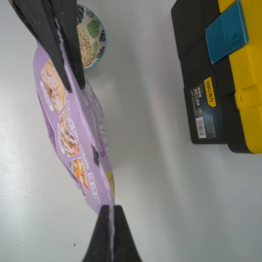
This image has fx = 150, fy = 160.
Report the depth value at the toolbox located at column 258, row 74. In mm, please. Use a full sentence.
From where the picture was taken, the toolbox located at column 258, row 74 is about 230 millimetres away.

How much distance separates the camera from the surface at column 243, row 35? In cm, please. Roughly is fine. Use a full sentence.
Relative to the camera, the surface at column 243, row 35 sits at a depth of 24 centimetres.

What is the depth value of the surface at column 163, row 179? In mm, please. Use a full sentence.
In this image, the depth of the surface at column 163, row 179 is roughly 341 millimetres.

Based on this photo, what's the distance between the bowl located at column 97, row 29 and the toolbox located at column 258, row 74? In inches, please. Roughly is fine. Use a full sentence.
The bowl located at column 97, row 29 and the toolbox located at column 258, row 74 are 10 inches apart.

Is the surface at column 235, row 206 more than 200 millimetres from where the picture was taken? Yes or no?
yes

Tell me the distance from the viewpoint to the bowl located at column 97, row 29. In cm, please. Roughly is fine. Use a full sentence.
The distance between the lens and the bowl located at column 97, row 29 is 27 centimetres.

